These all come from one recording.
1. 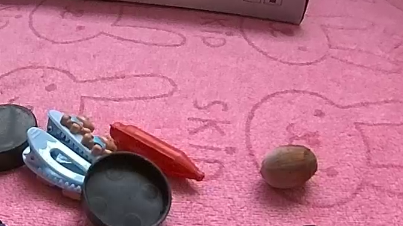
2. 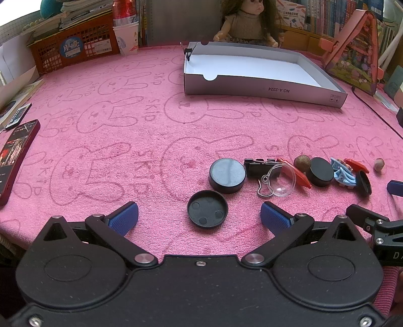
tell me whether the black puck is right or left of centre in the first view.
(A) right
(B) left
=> B
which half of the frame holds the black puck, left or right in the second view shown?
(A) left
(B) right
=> B
